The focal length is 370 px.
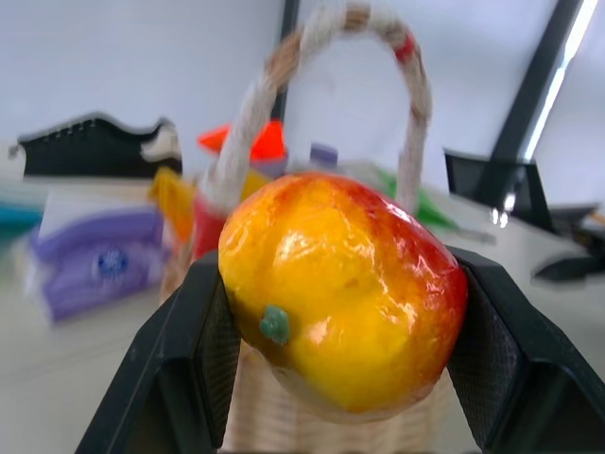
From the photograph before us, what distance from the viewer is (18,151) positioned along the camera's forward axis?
0.467 meters

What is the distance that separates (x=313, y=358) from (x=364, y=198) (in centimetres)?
3.3

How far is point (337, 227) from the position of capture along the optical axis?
7.2cm

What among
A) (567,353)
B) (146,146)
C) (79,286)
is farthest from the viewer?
(146,146)

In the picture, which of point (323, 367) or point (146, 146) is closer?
point (323, 367)

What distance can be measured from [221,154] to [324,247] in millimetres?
111

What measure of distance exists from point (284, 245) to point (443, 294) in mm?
32

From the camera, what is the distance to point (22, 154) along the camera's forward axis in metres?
0.467

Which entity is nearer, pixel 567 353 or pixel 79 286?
pixel 567 353

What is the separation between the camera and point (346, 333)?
68 mm

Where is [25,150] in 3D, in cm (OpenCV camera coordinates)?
(-35.2, -9.9, 46.8)

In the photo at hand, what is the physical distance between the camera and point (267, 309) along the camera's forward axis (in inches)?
2.88

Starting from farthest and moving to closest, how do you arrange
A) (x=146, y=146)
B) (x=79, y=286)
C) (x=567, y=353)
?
(x=146, y=146)
(x=79, y=286)
(x=567, y=353)

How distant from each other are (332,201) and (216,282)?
0.094 feet

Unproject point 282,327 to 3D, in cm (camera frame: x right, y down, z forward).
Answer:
(-0.4, 1.9, 7.2)

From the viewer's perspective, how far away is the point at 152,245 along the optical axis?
0.370 meters

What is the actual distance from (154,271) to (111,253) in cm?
4.3

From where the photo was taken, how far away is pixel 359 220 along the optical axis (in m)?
0.072

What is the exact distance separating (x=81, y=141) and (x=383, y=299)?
0.521m

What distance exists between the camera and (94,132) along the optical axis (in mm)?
479

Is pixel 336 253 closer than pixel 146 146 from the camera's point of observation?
Yes

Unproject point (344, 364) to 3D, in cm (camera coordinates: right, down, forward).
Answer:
(0.8, 2.5, 6.8)

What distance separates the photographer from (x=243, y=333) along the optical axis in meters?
0.080
